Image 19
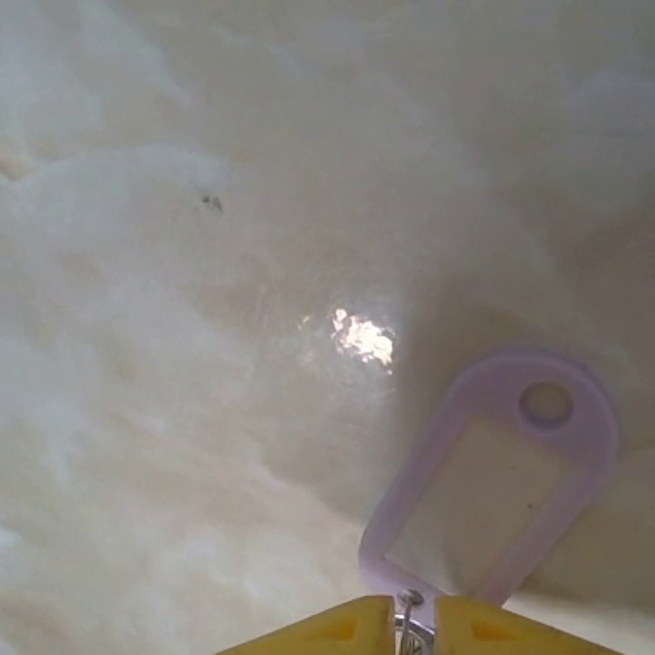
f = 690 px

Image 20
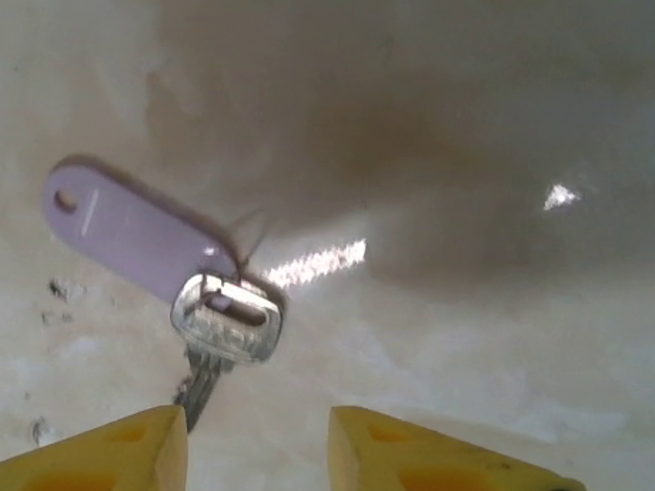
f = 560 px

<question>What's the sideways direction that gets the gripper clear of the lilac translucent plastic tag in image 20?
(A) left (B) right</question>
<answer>(B)</answer>
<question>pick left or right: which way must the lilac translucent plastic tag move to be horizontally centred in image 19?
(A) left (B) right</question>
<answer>(A)</answer>
